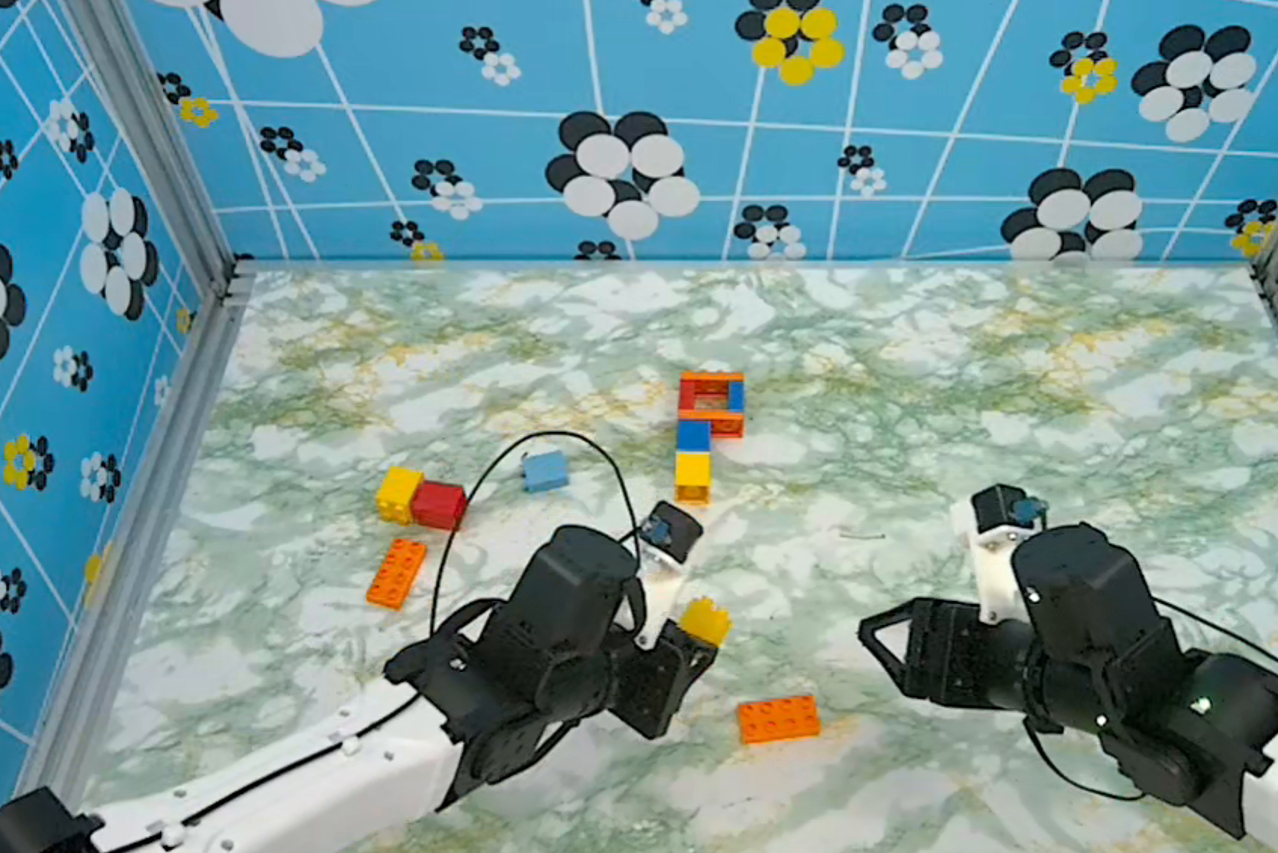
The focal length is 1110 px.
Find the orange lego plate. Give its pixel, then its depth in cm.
(714, 397), 109.8 cm
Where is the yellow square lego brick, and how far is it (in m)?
(394, 497), 1.015 m
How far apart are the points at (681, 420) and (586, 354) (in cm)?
15.2
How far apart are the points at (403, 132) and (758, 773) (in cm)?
71.0
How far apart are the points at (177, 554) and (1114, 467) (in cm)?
87.4
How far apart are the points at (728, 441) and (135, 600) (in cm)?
55.9
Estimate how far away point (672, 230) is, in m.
1.230
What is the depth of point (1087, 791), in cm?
67.9
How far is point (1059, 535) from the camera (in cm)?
65.7
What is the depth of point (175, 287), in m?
1.197
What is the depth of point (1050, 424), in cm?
109.3
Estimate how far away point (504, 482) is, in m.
1.050
